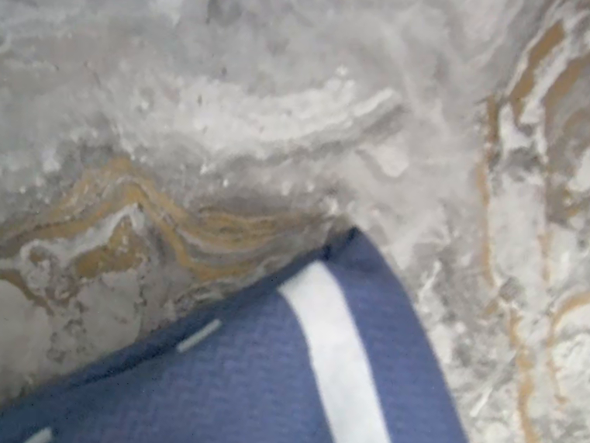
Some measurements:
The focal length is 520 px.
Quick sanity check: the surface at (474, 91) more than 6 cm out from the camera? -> yep
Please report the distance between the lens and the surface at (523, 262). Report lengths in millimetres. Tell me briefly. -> Measured from the camera, the surface at (523, 262) is 116 mm away.
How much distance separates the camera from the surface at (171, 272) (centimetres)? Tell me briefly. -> The z-distance from the camera to the surface at (171, 272) is 9.1 cm.
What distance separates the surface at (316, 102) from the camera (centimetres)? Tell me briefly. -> The camera sees the surface at (316, 102) at a depth of 10.3 cm.
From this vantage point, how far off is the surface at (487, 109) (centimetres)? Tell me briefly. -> In this image, the depth of the surface at (487, 109) is roughly 11.5 cm.
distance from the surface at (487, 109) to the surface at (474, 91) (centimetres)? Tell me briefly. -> A string stretched from the surface at (487, 109) to the surface at (474, 91) would measure 0.4 cm.
